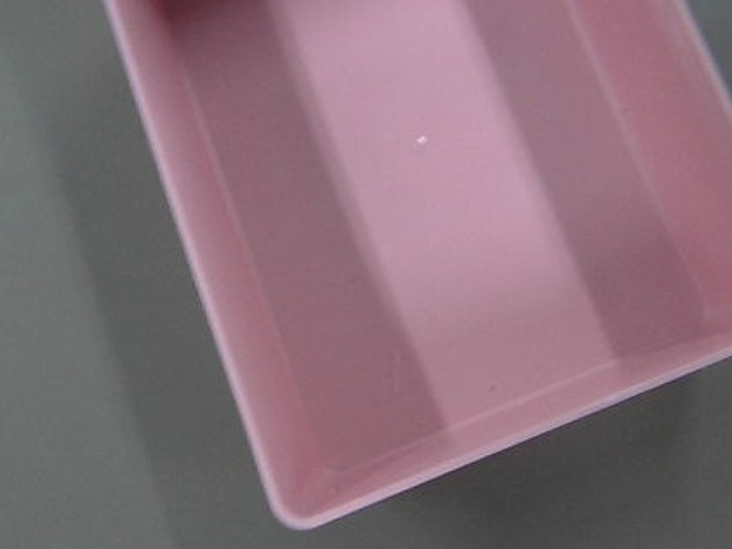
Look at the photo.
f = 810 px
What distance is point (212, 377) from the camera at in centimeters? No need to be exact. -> 48 centimetres
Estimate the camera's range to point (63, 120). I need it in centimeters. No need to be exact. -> 51 centimetres
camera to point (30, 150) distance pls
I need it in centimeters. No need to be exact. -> 51 centimetres
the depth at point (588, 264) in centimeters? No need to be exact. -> 48 centimetres
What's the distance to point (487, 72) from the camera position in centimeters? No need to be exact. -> 50 centimetres
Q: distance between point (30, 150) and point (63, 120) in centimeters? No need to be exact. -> 3 centimetres
